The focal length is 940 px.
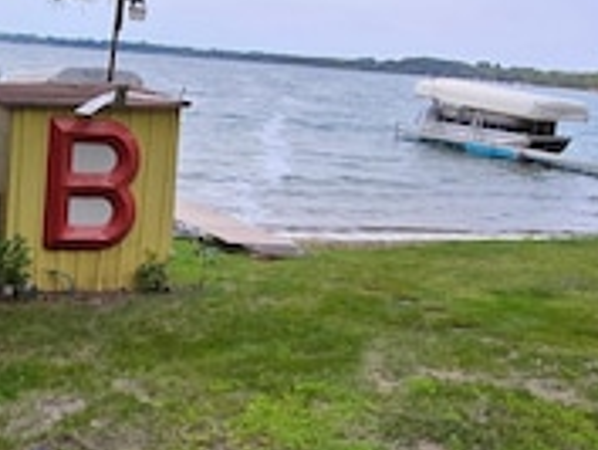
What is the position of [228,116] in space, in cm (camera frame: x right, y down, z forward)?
(-326, -478, 4167)

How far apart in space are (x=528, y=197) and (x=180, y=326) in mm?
16228

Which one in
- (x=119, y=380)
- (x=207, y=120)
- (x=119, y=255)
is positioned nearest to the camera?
(x=119, y=380)

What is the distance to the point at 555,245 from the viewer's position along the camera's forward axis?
1122 centimetres

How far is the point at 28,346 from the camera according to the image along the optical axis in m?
5.19

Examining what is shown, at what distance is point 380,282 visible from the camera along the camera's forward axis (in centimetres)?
788

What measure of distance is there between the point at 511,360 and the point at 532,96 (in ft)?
104

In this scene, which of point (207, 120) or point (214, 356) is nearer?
point (214, 356)

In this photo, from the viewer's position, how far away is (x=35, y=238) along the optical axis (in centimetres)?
649

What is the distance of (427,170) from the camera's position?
2645cm

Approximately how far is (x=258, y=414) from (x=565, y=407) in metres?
1.53

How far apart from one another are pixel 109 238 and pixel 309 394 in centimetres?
261

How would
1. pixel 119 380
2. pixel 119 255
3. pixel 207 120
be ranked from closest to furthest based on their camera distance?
pixel 119 380 → pixel 119 255 → pixel 207 120

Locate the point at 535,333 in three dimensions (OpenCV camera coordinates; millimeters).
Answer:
(1516, 703, 6263)

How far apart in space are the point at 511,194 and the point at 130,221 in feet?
52.6

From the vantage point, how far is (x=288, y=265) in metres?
8.64

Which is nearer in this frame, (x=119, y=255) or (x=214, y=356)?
(x=214, y=356)

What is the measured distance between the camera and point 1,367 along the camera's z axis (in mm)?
4767

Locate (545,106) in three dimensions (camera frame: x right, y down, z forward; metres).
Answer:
(8.79, -4.27, 34.80)

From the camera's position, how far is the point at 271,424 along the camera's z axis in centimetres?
412

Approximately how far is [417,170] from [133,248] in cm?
1976

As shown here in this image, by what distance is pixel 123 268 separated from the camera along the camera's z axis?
22.5 feet
